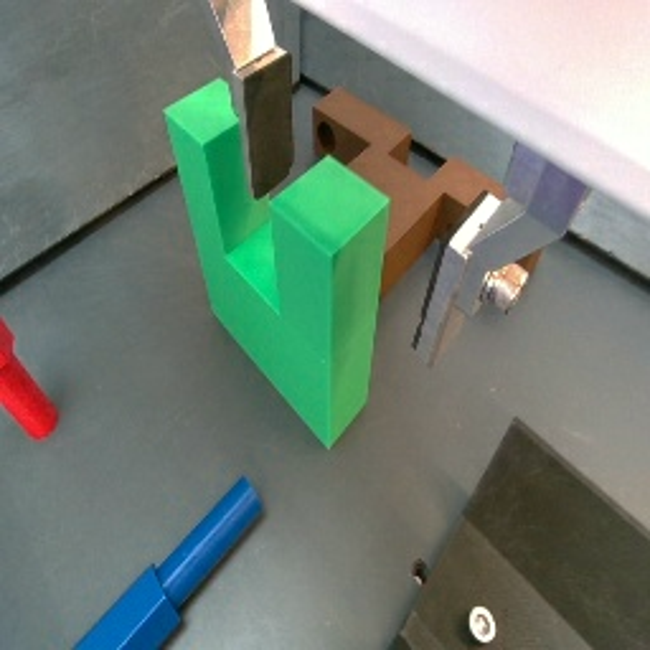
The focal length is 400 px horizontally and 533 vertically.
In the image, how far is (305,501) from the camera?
0.19 meters

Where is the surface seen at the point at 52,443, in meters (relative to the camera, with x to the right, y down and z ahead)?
(-0.138, 0.045, 0.204)

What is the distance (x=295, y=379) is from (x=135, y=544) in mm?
92

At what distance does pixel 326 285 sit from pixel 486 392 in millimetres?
126

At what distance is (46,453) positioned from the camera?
0.20 meters

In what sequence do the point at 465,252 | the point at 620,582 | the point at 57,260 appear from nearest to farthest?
the point at 465,252, the point at 620,582, the point at 57,260

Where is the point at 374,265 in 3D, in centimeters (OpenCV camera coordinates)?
(2.1, -1.7, 14.8)

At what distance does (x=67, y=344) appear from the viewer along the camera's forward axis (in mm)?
236

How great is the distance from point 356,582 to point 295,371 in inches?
2.91

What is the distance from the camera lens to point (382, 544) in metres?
0.18

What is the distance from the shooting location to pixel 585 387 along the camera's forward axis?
216mm

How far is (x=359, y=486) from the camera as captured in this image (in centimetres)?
19.1

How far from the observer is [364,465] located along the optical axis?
0.20 m

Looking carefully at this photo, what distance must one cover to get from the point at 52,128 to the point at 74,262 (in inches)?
2.73

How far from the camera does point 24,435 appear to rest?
207 millimetres

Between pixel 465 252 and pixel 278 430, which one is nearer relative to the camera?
pixel 465 252

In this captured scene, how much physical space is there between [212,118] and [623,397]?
0.23 metres

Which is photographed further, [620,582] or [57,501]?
[57,501]

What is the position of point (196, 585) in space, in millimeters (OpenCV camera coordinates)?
(-49, 79, 162)

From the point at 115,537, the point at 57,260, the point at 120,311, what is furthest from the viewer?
the point at 57,260

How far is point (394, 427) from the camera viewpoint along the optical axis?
0.21 meters

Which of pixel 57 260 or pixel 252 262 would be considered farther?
pixel 57 260

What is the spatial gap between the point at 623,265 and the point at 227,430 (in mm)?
258
